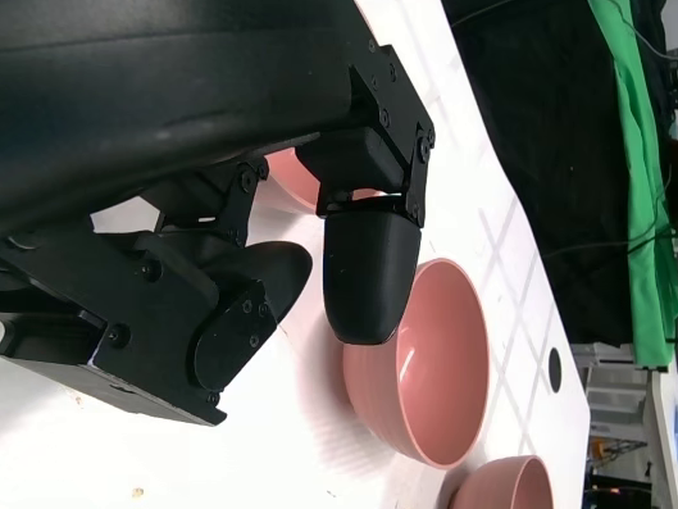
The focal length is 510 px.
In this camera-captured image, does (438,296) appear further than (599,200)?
No

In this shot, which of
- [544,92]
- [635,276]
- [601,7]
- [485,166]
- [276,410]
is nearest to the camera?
[276,410]

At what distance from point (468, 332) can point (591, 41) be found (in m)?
0.615

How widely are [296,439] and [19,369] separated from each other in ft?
0.461

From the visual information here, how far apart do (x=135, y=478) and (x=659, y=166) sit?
1.113m

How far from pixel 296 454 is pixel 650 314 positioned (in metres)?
0.928

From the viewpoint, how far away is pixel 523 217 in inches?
24.48

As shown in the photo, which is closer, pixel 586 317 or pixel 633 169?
pixel 633 169

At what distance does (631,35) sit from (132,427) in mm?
893

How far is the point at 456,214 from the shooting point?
454 millimetres

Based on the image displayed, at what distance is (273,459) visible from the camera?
0.251 meters

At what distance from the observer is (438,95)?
440 millimetres

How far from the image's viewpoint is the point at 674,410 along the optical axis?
130.3 cm

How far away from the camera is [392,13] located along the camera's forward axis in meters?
0.386

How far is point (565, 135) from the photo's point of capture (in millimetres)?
823

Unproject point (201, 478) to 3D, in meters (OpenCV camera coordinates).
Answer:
(-0.058, 0.095, 0.217)

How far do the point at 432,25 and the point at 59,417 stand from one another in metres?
0.409

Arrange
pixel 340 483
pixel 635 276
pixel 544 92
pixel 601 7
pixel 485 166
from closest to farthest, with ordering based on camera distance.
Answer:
pixel 340 483 < pixel 485 166 < pixel 601 7 < pixel 544 92 < pixel 635 276

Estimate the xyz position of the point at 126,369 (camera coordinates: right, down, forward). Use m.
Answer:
(-0.035, 0.019, 0.085)

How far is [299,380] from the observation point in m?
0.272

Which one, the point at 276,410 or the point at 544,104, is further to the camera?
the point at 544,104

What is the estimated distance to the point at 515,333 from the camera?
553 millimetres

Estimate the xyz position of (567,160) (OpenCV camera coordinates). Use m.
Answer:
(0.389, -0.160, 0.847)
